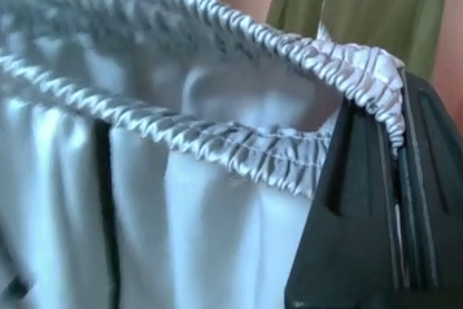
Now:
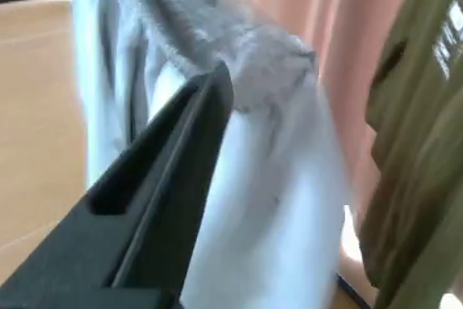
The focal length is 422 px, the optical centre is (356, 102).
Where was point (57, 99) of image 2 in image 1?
out of view
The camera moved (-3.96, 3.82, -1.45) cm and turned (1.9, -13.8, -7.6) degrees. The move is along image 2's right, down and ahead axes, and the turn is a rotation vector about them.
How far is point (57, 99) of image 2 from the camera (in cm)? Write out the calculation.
Same point in image 1: out of view, so can't triangulate
Estimated depth ≈ 125.1 cm
